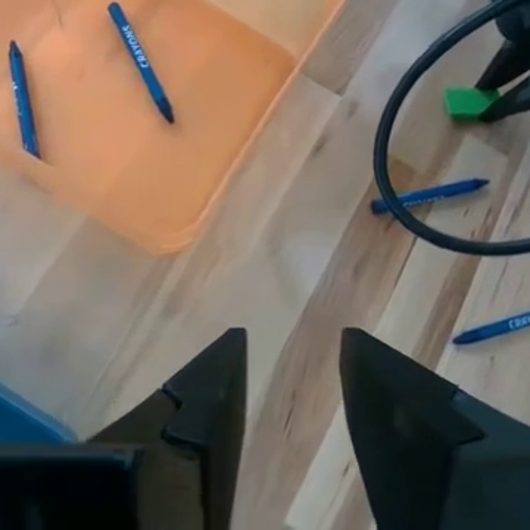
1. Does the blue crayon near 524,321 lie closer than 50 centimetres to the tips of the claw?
Yep
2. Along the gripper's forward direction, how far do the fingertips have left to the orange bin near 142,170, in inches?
Approx. 7.5 inches
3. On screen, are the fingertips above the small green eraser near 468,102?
Nope
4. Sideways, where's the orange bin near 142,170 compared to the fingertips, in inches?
3.2 inches left
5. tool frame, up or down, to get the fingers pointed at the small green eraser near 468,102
Up
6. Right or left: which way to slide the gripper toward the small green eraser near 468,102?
Right
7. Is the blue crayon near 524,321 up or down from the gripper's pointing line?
Down
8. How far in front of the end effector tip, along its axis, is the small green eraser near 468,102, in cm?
Approx. 25.7 centimetres
